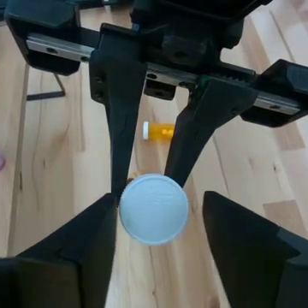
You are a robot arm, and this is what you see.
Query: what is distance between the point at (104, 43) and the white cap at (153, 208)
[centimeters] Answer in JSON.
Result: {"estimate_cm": 9.1}
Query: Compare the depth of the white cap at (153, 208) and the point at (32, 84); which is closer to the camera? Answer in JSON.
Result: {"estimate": "white cap at (153, 208)"}
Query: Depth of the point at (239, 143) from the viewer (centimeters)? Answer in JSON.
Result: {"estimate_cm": 43.4}
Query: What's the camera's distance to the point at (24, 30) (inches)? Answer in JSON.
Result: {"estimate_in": 5.7}
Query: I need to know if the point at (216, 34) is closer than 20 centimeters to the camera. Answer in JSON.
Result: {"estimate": true}
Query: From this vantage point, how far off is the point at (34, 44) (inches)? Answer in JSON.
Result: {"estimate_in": 6.0}
